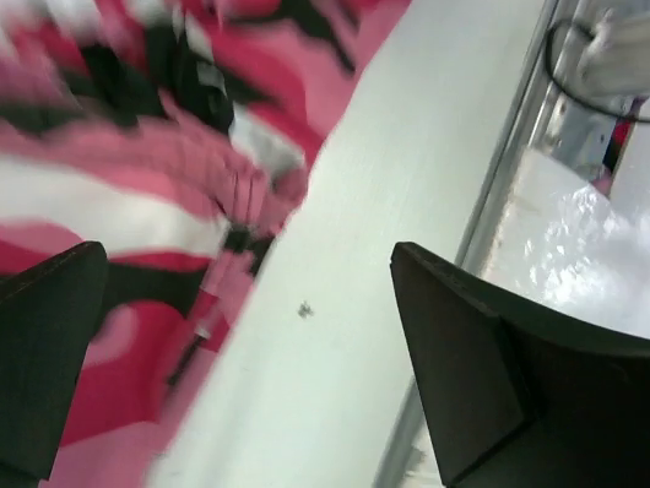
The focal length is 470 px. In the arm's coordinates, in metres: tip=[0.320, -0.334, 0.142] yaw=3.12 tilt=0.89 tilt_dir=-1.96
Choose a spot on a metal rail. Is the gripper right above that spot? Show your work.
Metal rail: at (557, 145)
Spot straight below the gripper: (158, 213)
Error right in the image ≈ 0.351 m
Error up in the image ≈ 0.044 m
Image right, in the arm's axes = (cos(yaw), sin(yaw)) = (cos(3.12), sin(3.12)) = (-1.000, 0.022)
Image up, in the arm's axes = (-sin(yaw), cos(yaw)) = (-0.022, -1.000)
Move = error right * image right + error up * image up = 0.351 * (-1.000, 0.022) + 0.044 * (-0.022, -1.000) = (-0.352, -0.036) m
Goal = tip + move = (0.320, -0.334) + (-0.352, -0.036) = (-0.032, -0.370) m
Length of the move = sqrt((-0.352)^2 + (-0.036)^2) = 0.354 m
Lined up (within 0.02 m)? 0.354 >= 0.02, so no
